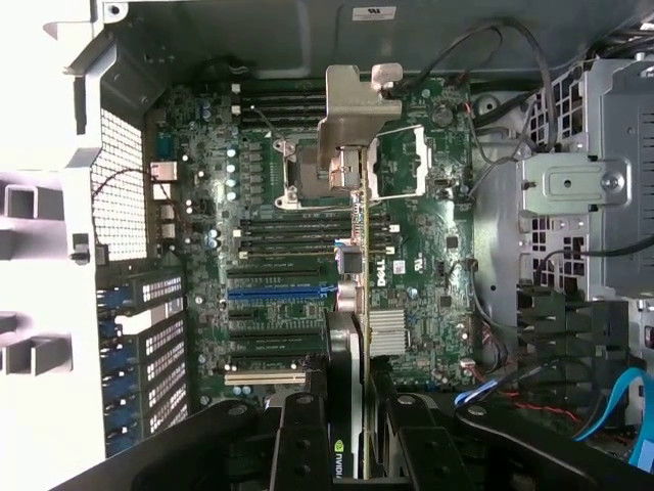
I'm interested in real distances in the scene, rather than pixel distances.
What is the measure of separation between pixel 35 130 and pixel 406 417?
0.471 metres

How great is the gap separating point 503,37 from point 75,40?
1.005 ft

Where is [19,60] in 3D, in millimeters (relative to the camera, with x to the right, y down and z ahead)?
(-310, -192, 404)

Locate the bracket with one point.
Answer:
(352,107)

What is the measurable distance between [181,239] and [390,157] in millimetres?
218

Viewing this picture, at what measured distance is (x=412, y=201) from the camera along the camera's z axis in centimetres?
39.3

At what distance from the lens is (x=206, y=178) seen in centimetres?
38.7

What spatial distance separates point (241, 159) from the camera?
0.389 m

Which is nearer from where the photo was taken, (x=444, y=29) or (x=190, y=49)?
(x=444, y=29)

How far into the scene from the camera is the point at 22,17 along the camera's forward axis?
40.2 cm

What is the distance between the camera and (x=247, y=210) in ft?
1.280

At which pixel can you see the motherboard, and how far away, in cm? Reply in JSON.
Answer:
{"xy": [266, 266], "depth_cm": 39.1}

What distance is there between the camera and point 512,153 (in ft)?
1.335

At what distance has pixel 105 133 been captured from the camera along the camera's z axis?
28.8cm

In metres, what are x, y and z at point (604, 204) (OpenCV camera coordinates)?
(0.224, -0.037, 0.320)

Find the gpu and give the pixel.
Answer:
(358, 297)

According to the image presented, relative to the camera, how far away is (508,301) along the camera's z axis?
16.15 inches

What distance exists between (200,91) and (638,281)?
418 millimetres

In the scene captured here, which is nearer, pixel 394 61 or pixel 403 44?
pixel 403 44

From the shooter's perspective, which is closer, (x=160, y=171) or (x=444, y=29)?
(x=444, y=29)
